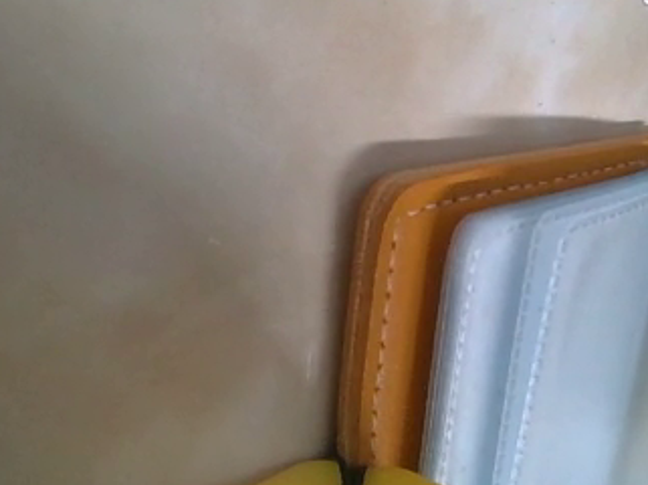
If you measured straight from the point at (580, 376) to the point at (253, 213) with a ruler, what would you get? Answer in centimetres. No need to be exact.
6 centimetres
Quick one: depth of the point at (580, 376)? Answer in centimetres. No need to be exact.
11 centimetres
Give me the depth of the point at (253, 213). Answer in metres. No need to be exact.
0.08 metres
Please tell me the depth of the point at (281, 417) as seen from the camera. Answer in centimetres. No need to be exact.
9 centimetres
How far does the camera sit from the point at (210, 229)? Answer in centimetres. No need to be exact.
7 centimetres
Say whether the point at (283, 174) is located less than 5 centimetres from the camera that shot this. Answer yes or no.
no
